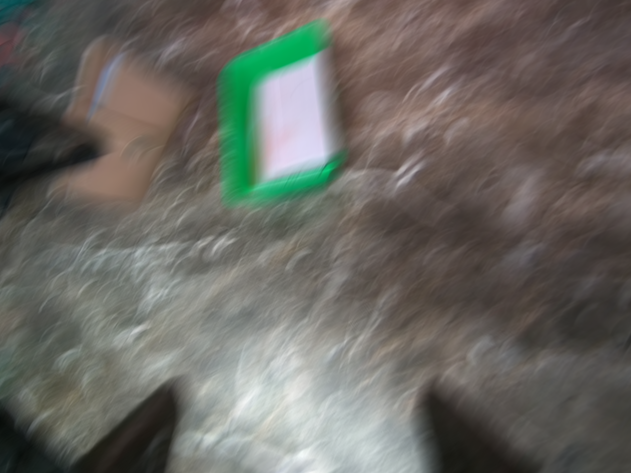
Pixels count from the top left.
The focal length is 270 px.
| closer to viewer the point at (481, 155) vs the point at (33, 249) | point at (481, 155) |
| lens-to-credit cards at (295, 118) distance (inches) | 8.4 |
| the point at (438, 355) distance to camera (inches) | 7.8 |
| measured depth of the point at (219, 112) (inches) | 11.8 |
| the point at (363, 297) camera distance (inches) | 8.6 |
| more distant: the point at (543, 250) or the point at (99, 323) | point at (99, 323) |
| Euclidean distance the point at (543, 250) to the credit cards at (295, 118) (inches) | 7.9 |
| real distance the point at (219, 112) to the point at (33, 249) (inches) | 12.7 |
